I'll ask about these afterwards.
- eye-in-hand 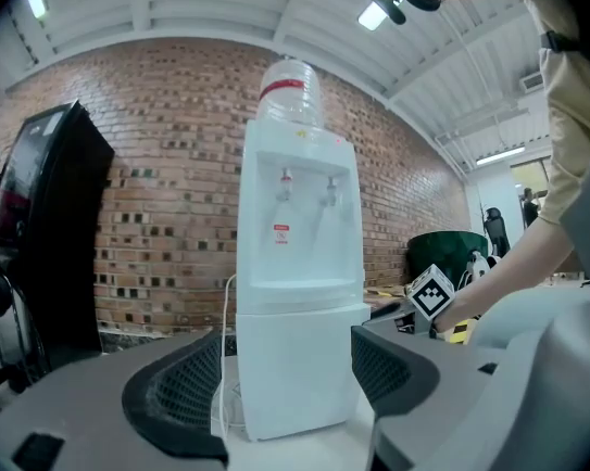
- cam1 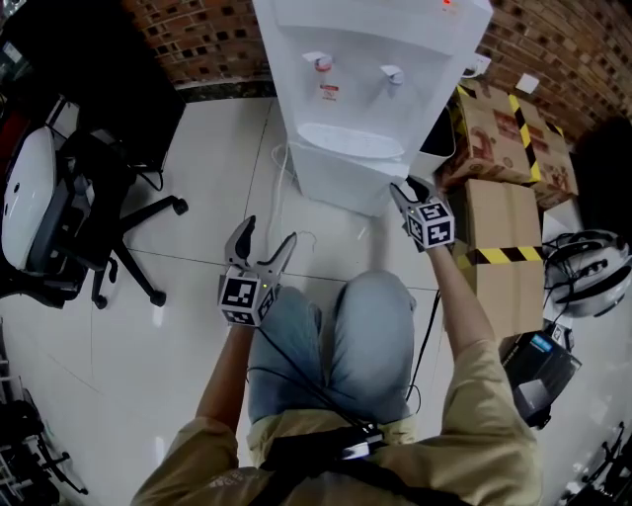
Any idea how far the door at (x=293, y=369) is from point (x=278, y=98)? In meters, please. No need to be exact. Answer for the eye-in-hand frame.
around 0.78 m
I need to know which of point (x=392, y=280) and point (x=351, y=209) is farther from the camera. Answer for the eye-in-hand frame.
point (x=392, y=280)
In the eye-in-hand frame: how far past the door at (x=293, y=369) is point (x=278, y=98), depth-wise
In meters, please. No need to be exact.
around 0.16 m
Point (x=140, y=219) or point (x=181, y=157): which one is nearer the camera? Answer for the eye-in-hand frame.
point (x=140, y=219)
